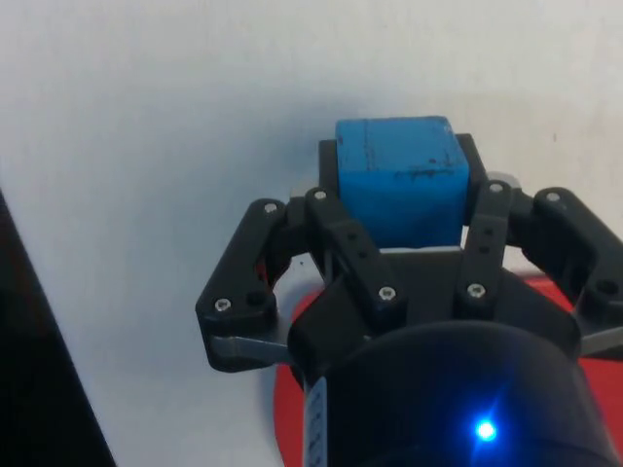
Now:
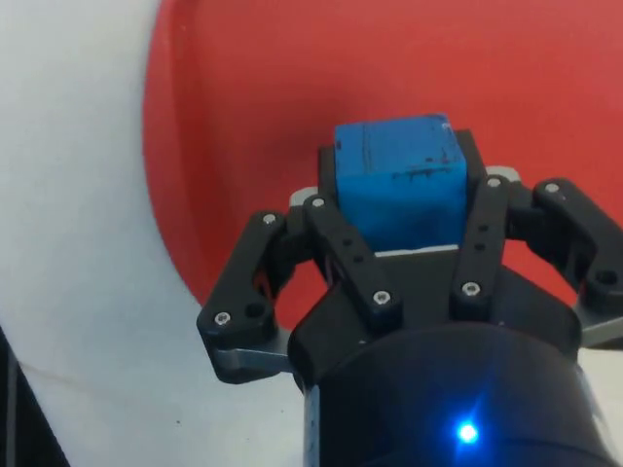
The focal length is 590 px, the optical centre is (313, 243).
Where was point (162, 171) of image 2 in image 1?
[281, 419]
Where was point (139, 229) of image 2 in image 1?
[251, 441]
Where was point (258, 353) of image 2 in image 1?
moved
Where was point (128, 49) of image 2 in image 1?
hidden
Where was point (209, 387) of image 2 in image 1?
out of view
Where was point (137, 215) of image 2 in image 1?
[250, 431]
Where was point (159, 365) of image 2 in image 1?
out of view
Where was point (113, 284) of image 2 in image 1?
out of view
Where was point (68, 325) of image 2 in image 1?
out of view
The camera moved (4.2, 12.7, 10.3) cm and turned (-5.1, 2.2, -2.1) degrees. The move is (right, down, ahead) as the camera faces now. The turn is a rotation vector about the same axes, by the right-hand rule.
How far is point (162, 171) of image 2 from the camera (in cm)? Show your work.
Same point in image 1: (281, 419)
Lens distortion: small
Without the rotation = (281, 419) rotated by (5.1, -2.2, 2.1) degrees = (254, 362)
Parallax in y = 362 - 171 = 191 px
Pixels from centre = 362 - 243 = 119 px
Depth = (focal length * move down - pixels from centre * move ahead) / parallax = (590 * 12.7 - 119 * 10.3) / 191 = (7493 - 1225.7) / 191 = 6267.3 / 191 = 32.8 cm
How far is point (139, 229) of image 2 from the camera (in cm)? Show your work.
Same point in image 1: (251, 441)
Lens distortion: small
Without the rotation = (251, 441) rotated by (5.1, -2.2, 2.1) degrees = (224, 382)
Parallax in y = 382 - 229 = 153 px
Pixels from centre = 382 - 243 = 139 px
Depth = (focal length * move down - pixels from centre * move ahead) / parallax = (590 * 12.7 - 139 * 10.3) / 153 = (7493 - 1431.7) / 153 = 6061.3 / 153 = 39.6 cm
